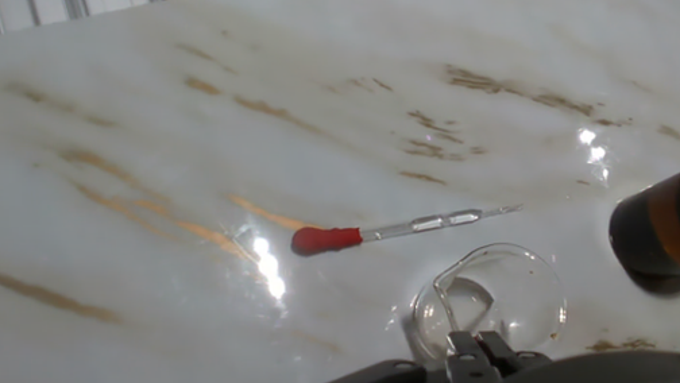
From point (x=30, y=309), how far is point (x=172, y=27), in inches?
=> Approximately 6.8 in.
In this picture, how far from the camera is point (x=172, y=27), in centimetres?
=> Looks like 36.8 cm.
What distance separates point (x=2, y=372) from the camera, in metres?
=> Depth: 0.301 m.
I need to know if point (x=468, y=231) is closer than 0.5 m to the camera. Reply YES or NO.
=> YES
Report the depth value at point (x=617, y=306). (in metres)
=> The camera is 0.360 m from point (x=617, y=306).
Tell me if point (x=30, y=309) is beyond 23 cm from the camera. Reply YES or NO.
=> YES
